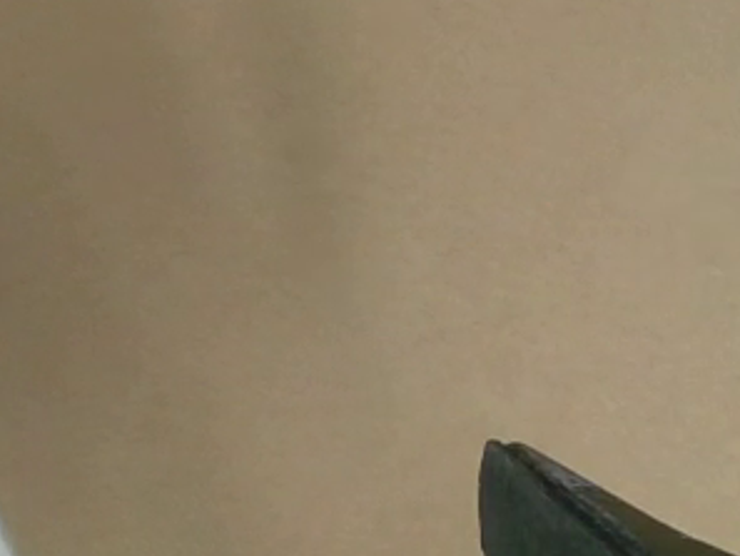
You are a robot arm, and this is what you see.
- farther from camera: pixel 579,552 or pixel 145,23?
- Pixel 145,23, by depth.
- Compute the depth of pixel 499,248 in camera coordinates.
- I'd estimate 10.3 inches.
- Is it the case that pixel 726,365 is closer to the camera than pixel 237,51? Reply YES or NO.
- NO
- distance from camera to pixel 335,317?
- 10.2 inches, roughly.
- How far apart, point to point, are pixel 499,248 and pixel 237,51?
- About 3.0 inches, straight-line.
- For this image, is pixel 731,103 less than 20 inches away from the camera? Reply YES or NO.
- YES
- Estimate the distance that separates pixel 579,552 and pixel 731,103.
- Approximately 6.8 inches.
